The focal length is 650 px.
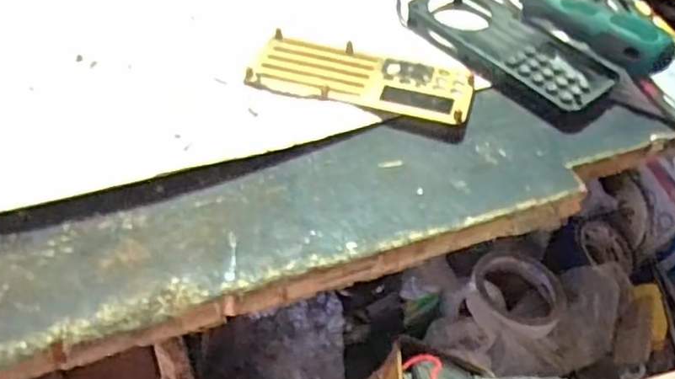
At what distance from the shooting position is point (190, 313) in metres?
0.231

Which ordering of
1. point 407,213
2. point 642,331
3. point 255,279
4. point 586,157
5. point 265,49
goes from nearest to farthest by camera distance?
1. point 255,279
2. point 407,213
3. point 586,157
4. point 265,49
5. point 642,331

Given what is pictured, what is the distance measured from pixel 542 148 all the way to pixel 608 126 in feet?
0.136

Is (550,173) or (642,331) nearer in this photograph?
(550,173)

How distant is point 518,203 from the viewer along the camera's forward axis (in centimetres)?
27.1

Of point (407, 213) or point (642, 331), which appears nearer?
point (407, 213)

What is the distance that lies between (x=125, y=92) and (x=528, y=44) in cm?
19.9

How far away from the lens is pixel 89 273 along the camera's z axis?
232 millimetres

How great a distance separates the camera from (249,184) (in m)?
0.267

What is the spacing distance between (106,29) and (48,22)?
0.094 feet

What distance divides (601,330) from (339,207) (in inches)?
9.05

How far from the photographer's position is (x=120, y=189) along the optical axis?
0.850ft

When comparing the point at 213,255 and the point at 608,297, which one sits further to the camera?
the point at 608,297

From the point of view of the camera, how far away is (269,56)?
0.321 m

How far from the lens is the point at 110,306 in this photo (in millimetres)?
224

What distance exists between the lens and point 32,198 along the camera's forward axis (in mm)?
252

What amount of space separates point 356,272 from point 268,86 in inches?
4.14

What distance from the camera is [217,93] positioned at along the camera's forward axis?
302 millimetres

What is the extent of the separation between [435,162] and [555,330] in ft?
0.621

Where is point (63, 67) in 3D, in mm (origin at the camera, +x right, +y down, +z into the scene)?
(-128, -57, 306)

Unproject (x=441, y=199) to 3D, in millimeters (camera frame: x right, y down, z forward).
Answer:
(43, 4, 270)

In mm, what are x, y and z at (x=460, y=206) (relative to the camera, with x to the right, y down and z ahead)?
(50, 7, 267)

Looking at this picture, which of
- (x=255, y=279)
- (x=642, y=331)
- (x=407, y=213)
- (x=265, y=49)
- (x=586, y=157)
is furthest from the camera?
(x=642, y=331)
